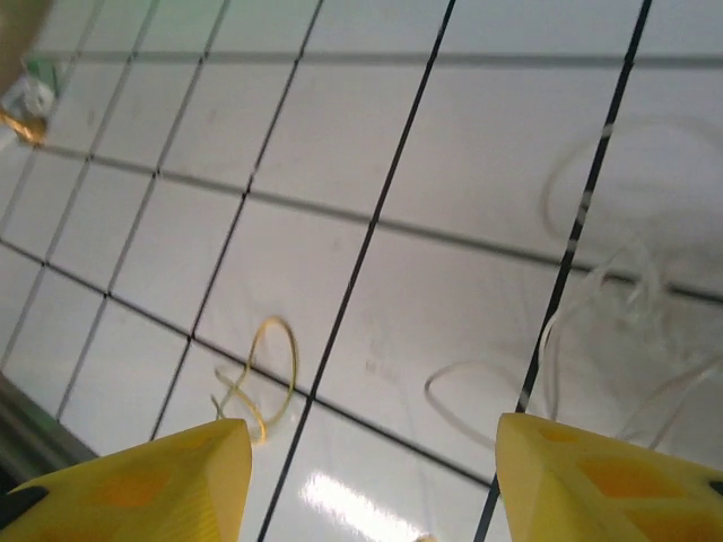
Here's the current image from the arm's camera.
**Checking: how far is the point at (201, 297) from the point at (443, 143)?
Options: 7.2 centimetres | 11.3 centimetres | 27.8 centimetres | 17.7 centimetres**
17.7 centimetres

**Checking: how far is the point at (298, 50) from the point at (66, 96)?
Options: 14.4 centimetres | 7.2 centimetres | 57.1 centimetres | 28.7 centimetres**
28.7 centimetres

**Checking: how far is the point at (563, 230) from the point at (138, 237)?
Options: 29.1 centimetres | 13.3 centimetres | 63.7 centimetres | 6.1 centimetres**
29.1 centimetres

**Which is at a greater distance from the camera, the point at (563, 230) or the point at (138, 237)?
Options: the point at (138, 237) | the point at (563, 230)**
the point at (138, 237)

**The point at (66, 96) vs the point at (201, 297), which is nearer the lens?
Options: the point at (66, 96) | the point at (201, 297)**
the point at (201, 297)

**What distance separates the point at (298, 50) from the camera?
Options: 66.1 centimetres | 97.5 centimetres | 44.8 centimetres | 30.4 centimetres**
30.4 centimetres

